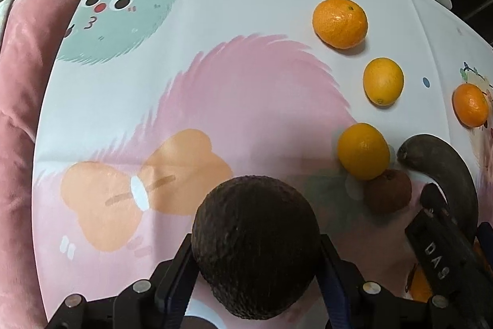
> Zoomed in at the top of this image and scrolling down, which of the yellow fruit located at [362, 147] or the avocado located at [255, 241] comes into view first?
the yellow fruit
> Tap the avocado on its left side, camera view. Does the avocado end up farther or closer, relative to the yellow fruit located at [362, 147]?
closer
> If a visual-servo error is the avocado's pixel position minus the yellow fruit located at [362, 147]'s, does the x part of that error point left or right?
left
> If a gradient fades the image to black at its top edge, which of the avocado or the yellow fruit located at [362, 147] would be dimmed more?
the yellow fruit
